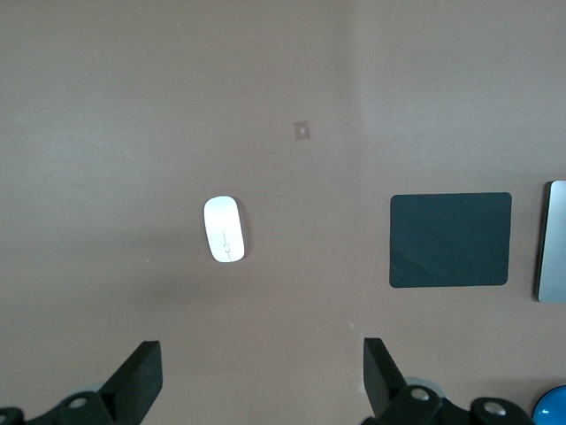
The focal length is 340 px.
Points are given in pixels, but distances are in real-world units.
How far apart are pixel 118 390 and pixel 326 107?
517 mm

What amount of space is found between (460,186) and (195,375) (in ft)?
1.88

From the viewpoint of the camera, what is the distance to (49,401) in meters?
0.63

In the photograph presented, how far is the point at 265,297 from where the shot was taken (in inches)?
23.58

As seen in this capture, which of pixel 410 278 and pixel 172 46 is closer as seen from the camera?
pixel 172 46

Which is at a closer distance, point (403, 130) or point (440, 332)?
point (403, 130)

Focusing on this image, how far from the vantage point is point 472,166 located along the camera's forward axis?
1.871ft

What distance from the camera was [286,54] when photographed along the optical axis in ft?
1.79

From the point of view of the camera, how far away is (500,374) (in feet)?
2.03

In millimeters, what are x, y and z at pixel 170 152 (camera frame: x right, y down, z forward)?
(-192, -105, 568)

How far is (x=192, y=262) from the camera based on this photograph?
59.1 centimetres

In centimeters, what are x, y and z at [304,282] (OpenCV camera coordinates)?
(3.3, 11.4, 59.6)

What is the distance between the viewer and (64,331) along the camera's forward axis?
1.995ft

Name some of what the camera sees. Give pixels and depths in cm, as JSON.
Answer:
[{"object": "mouse", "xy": [225, 229], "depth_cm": 58.0}]

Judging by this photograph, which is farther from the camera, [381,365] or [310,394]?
[310,394]

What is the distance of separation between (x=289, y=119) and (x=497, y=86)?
342mm

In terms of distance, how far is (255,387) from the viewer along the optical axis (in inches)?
24.43

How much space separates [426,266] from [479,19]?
15.97 inches
